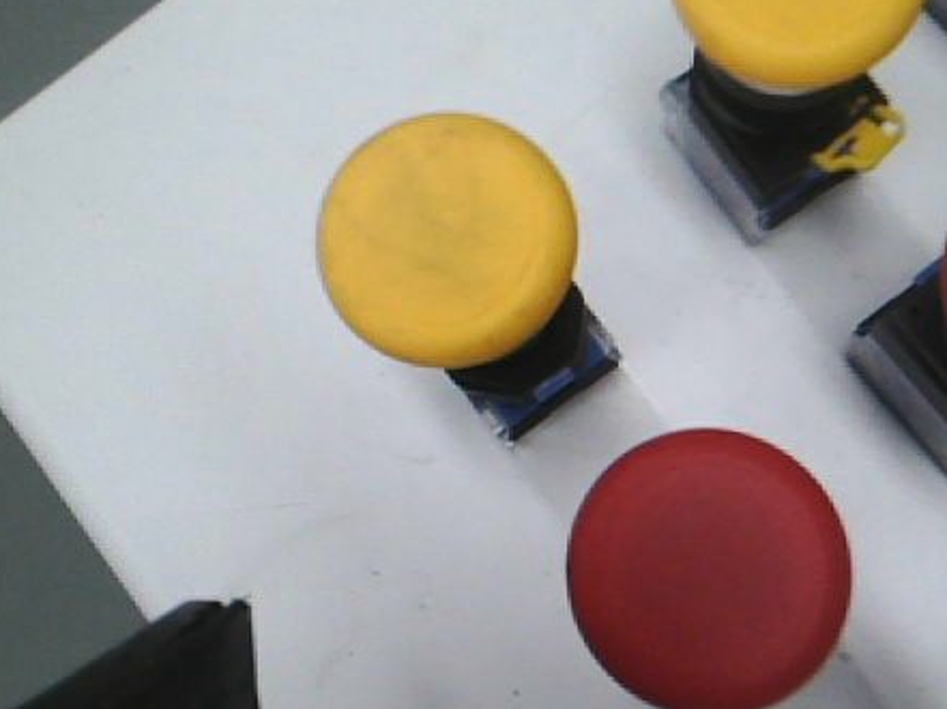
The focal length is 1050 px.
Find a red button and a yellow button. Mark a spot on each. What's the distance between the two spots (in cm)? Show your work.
Red button: pixel (709, 561), depth: about 14.0 cm
Yellow button: pixel (447, 235), depth: about 14.9 cm
Difference across the image: about 5.8 cm
Depth difference = 14.9 - 14.0 = 0.9 cm
Total distance = sqrt(difference across the image^2 + depth difference^2) = sqrt(5.8^2 + 0.9^2) = 5.9 cm
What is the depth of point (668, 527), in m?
0.141
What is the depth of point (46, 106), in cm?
24.0
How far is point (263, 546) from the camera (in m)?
0.219
